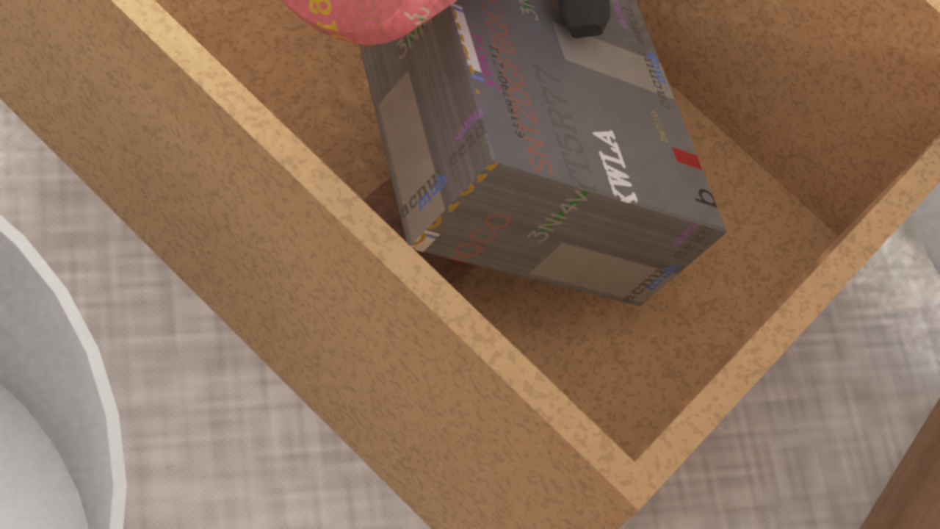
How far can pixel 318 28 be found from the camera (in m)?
0.427

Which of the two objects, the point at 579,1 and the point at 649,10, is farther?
the point at 649,10

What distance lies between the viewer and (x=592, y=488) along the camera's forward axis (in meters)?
0.387

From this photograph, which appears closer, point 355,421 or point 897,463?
point 355,421

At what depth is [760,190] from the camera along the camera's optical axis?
0.568 metres

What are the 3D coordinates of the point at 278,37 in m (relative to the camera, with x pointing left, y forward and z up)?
(0.069, 0.550, 0.082)

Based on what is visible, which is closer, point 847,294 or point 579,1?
point 579,1

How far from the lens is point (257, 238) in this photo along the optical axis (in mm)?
438

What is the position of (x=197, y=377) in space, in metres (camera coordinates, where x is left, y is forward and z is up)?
(0.088, 0.492, -0.036)

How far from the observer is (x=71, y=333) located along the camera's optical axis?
1.230 ft

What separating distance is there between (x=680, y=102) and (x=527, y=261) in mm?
134

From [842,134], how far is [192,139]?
0.763ft

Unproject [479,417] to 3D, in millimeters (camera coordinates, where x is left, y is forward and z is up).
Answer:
(-3, 408, -41)

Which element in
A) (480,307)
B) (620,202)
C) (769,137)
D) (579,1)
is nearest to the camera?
(620,202)

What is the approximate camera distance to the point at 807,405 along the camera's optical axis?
537 millimetres

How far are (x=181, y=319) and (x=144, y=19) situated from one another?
126 mm

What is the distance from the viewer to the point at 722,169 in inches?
22.37

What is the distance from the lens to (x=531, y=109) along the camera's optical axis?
457 millimetres

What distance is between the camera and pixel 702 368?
0.531m

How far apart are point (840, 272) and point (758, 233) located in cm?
14.1

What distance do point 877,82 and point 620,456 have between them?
0.623 ft

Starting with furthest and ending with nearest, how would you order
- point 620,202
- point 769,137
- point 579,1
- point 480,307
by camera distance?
point 769,137 → point 480,307 → point 579,1 → point 620,202

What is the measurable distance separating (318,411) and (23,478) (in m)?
0.093
